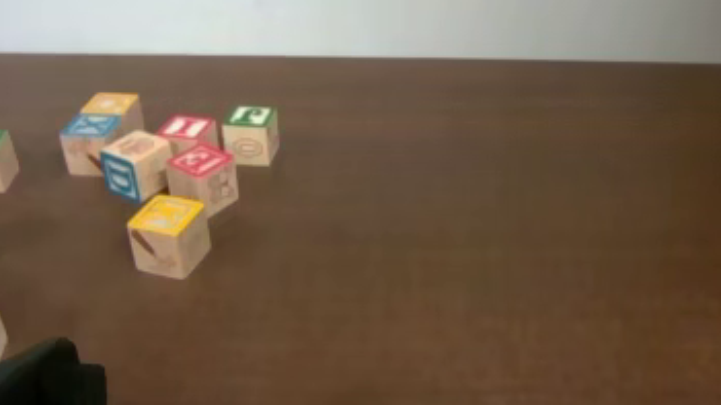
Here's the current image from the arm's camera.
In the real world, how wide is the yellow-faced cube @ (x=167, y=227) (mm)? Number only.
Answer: 39
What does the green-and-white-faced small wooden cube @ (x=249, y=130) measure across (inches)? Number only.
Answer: 1.4
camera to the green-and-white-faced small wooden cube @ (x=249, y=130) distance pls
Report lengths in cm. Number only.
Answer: 44.7
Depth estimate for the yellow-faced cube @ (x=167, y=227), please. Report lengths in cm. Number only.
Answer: 34.8
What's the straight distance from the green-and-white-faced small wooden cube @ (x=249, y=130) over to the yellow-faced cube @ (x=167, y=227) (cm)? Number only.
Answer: 11.3
